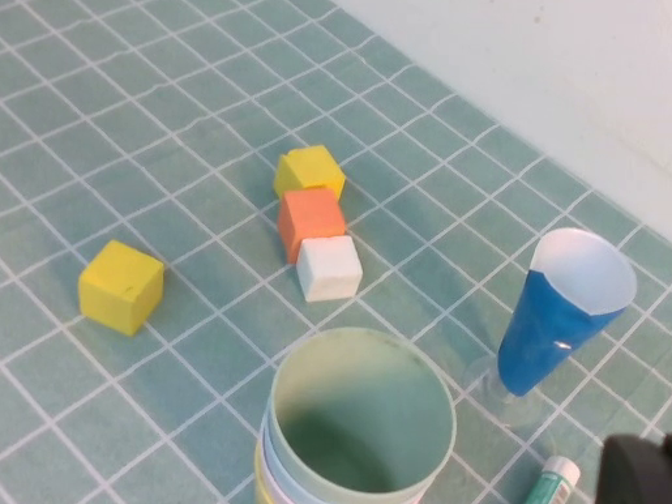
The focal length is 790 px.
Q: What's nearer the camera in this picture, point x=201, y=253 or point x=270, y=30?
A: point x=201, y=253
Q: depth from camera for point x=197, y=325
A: 49.3 cm
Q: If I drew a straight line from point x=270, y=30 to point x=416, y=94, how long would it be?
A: 14.5 cm
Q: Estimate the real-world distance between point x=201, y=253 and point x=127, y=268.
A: 7.5 cm
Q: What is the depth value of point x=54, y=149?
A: 57.2 cm
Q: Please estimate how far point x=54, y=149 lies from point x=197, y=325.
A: 18.4 cm
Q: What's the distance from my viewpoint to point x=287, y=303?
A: 52.3 cm
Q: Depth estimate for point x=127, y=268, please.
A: 46.9 cm
